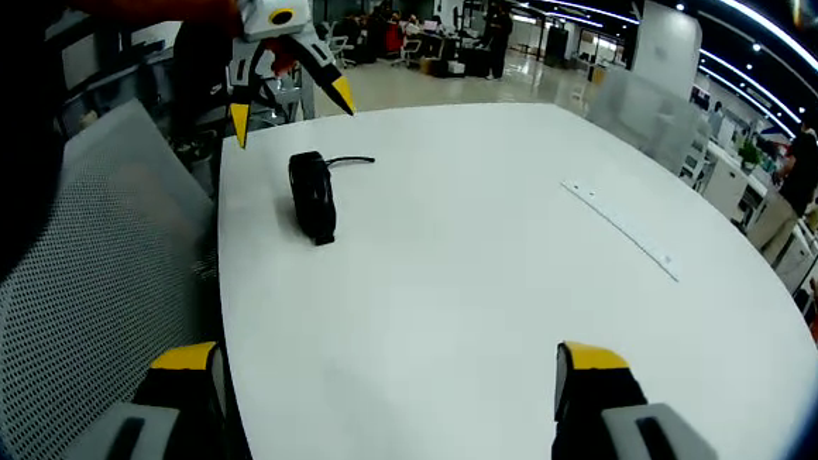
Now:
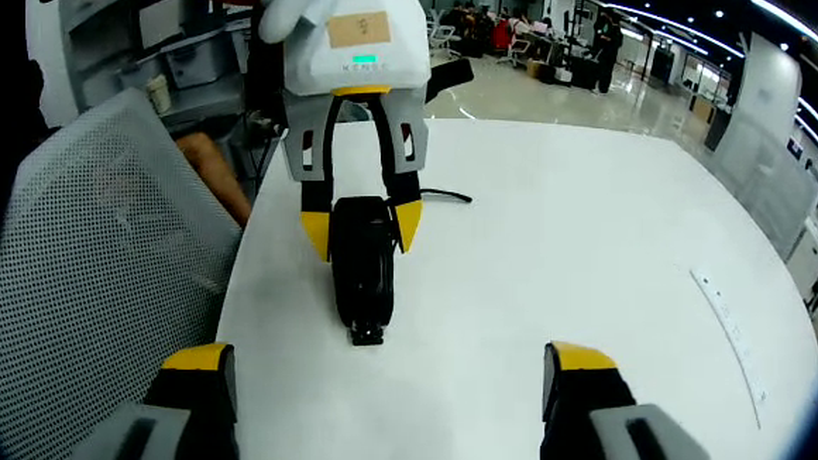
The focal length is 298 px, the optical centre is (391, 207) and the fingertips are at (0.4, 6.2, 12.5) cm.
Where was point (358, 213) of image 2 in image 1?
[306, 162]
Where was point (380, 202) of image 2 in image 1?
[317, 153]
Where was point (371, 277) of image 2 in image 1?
[321, 191]
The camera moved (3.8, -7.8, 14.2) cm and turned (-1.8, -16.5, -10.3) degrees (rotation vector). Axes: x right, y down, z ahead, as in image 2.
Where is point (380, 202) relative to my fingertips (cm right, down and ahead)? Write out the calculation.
In image 1: (317, 153)
Lens distortion: small
Corrected for the turn = (317, 153) rotated by (1.8, 16.5, 10.3) degrees = (415, 140)
Parallax in y = 140 - 202 = -62 px
Pixels from centre = 140 - 207 = -67 px
Depth = (focal length · move down - pixels from centre · move ahead) / parallax = (298 · (-7.8) - (-67) · 14.2) / (-62) = (-2324.4 - (-951.4)) / (-62) = -1373 / (-62) = 22.1 cm
Right of the camera = (x - centre x) · depth / focal length = (380 - 391) · 22.1 / 298 = -0.8 cm
Down from the camera = (y - centre y) · depth / focal length = (202 - 207) · 22.1 / 298 = -0.4 cm
From the fingertips = (right, down, depth) - fingertips = (-0.8, -0.4, 22.1) - (0.4, 6.2, 12.5) = (-1.2, -6.6, 9.6) cm
Between the fingers? no
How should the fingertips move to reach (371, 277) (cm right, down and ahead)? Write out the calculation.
In image 1: (321, 191)
Lens distortion: small
Corrected for the turn = (321, 191) rotated by (1.8, 16.5, 10.3) degrees = (412, 178)
Parallax in y = 178 - 277 = -99 px
Pixels from centre = 178 - 207 = -29 px
Depth = (focal length · move down - pixels from centre · move ahead) / parallax = (298 · (-7.8) - (-29) · 14.2) / (-99) = (-2324.4 - (-411.8)) / (-99) = -1912.6 / (-99) = 19.3 cm
Right of the camera = (x - centre x) · depth / focal length = (371 - 391) · 19.3 / 298 = -1.3 cm
Down from the camera = (y - centre y) · depth / focal length = (277 - 207) · 19.3 / 298 = 4.5 cm
From the fingertips = (right, down, depth) - fingertips = (-1.3, 4.5, 19.3) - (0.4, 6.2, 12.5) = (-1.7, -1.7, 6.8) cm
Between the fingers? no
